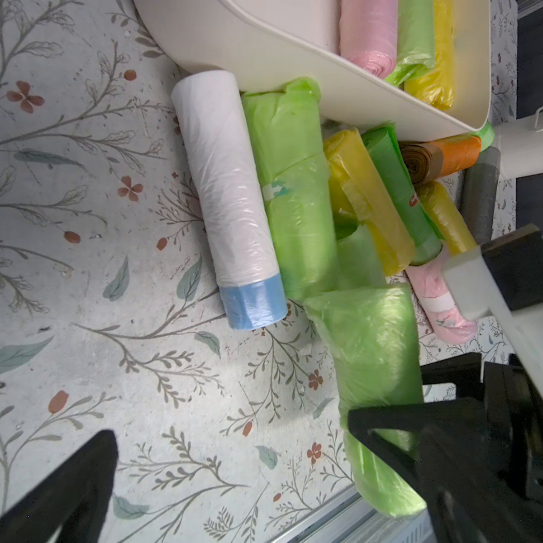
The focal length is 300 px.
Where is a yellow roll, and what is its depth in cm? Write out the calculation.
Location: (360, 198)
Endpoints: (328, 139), (395, 273)
Span in pixels = sqrt((395 - 328)**2 + (273 - 139)**2) = 150 px
True span ~ 13.3 cm
Depth = focal length * true span / span in pixels = 300 * 13.3 / 150 = 26.6 cm
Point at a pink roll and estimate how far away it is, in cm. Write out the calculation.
Location: (360, 30)
Endpoints: (339, 39), (397, 39)
Span in pixels = 397 - 339 = 58 px
True span ~ 5.0 cm
Depth = focal length * true span / span in pixels = 300 * 5.0 / 58 = 25.9 cm
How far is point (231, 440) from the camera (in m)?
0.231
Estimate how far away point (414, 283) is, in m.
0.359
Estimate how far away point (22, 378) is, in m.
0.156
